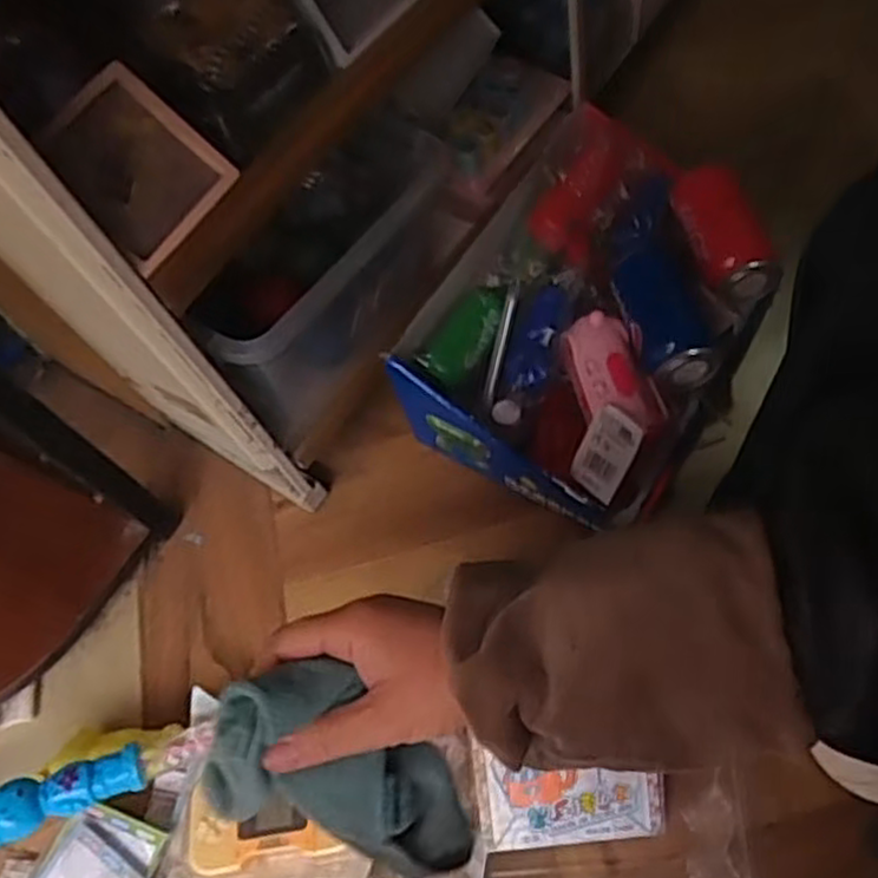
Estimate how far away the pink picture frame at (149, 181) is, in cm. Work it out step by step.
Endpoints: (63, 107), (193, 227)
Real span ≈ 10.4 cm
Span in the image = √((193 − 63)² + (227 − 107)²) = 177 px
Focal length ≈ 830 px
Depth = focal length × real span / span in the image = 830 × 10.4 / 177 = 48.8 cm
